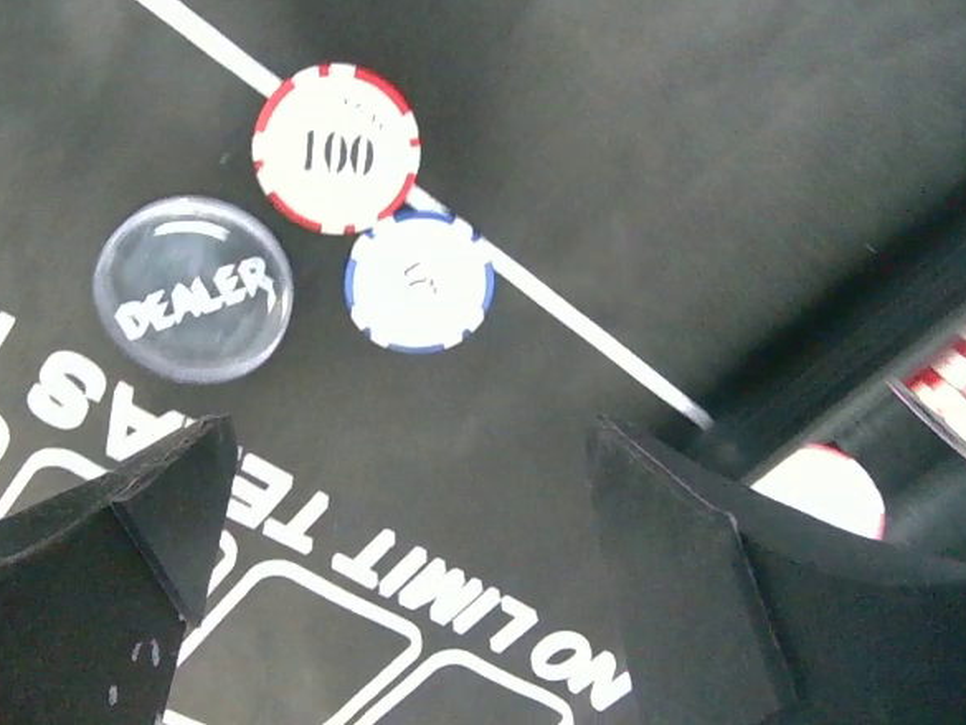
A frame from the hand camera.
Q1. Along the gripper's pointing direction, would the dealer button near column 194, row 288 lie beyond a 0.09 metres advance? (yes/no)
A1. No

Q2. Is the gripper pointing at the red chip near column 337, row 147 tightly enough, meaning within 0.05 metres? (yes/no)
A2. Yes

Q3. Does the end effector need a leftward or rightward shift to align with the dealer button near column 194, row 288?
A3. Left

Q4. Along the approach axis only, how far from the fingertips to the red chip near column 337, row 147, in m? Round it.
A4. 0.06 metres

